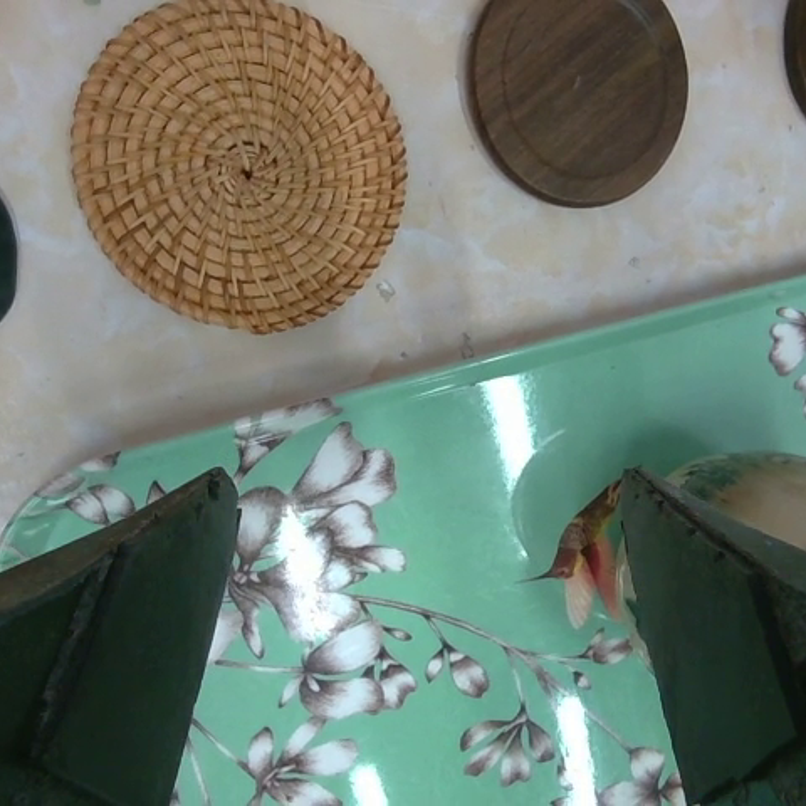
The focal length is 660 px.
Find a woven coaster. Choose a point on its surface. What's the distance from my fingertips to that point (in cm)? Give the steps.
Where the fingertips would meet: pixel (429, 488), depth ≈ 14.9 cm
Woven coaster: pixel (239, 150), depth ≈ 21.4 cm
Forward = object depth − fingertip depth = 21.4 − 14.9 = 6.5 cm
Right of the fingertips ≈ -6.2 cm
Down from the fingertips ≈ -10.3 cm
Straight-line distance = √(forward² + right² + down²) = √(6.5² + (-6.2)² + (-10.3)²) = 13.7 cm
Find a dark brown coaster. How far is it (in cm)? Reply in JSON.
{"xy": [578, 83], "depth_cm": 24.2}
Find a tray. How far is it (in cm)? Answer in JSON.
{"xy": [388, 667], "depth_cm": 25.7}
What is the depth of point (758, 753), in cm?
8.6
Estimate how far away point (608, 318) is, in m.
0.266
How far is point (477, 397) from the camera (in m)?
0.251
